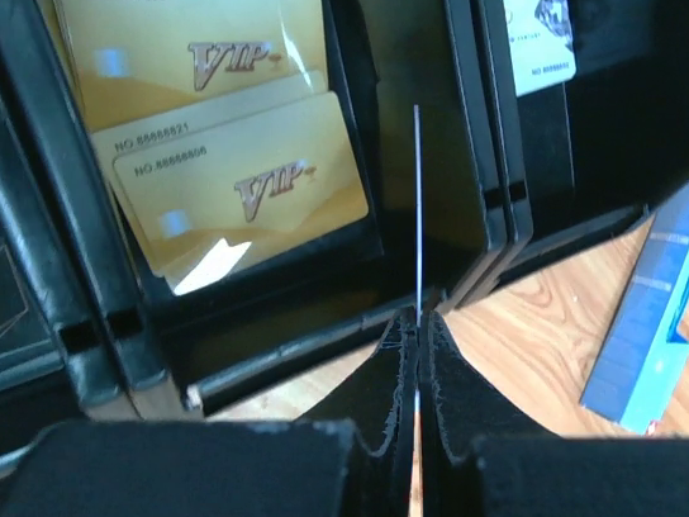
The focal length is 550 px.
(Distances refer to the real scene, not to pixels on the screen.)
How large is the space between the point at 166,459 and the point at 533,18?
0.26 metres

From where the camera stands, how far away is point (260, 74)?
0.21 metres

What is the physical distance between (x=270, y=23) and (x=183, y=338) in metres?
0.12

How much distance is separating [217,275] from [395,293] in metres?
0.07

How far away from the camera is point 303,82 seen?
21.5cm

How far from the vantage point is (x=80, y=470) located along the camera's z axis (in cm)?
3.4

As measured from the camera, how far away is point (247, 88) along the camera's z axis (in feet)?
0.68

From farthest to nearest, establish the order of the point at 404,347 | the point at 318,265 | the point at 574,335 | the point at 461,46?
the point at 574,335
the point at 318,265
the point at 461,46
the point at 404,347

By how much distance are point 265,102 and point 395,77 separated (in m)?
0.05

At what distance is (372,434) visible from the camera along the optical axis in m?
0.07

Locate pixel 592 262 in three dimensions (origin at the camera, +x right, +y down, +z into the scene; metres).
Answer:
(0.146, 0.003, 0.306)

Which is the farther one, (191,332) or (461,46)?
(191,332)

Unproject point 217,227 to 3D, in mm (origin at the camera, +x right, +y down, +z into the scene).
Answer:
(-47, -12, 213)

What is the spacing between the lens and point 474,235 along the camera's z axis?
180 millimetres

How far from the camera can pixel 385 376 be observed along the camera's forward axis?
9.5 centimetres

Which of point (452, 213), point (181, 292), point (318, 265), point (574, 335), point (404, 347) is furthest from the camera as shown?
point (574, 335)

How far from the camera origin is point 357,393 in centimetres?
8.9

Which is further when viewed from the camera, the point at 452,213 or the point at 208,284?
the point at 208,284

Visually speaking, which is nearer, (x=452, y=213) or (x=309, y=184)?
(x=452, y=213)

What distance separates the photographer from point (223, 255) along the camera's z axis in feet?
0.71

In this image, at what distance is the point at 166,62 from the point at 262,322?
97mm

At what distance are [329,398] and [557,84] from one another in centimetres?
24.0

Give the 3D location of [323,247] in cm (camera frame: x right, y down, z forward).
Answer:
(-0.8, -0.5, 23.6)
